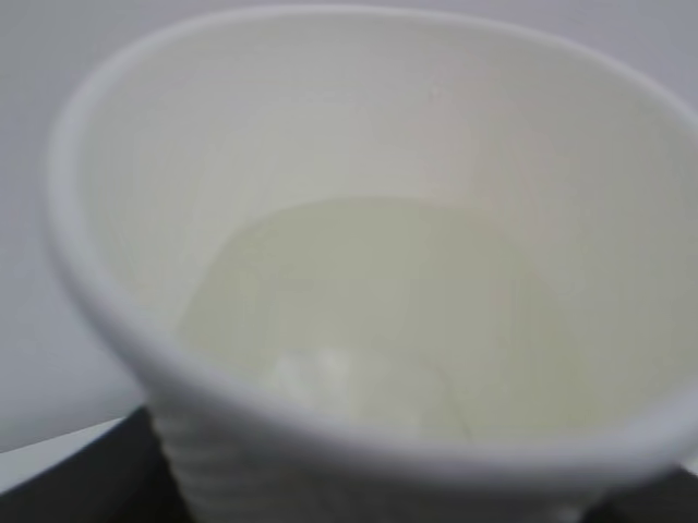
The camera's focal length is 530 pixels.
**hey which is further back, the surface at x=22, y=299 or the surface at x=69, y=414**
surface at x=69, y=414

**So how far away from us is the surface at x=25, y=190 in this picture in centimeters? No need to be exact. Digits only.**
28

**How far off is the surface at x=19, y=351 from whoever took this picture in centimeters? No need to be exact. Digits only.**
32

